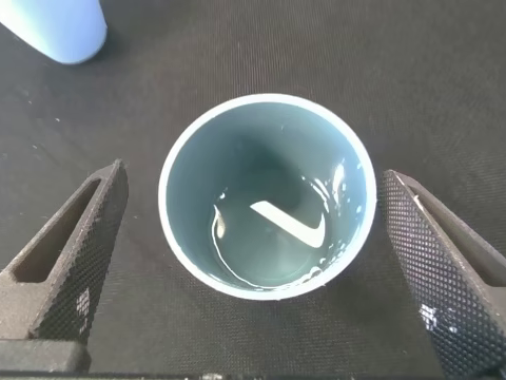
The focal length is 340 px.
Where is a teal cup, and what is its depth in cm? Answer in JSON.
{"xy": [278, 196], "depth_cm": 20.4}
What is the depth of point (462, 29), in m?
0.232
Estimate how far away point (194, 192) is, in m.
0.150
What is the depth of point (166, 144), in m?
0.237
